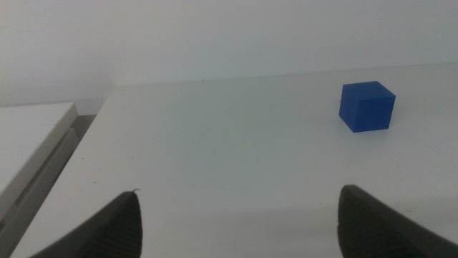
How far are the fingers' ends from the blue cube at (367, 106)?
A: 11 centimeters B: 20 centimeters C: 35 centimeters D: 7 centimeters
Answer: C: 35 centimeters
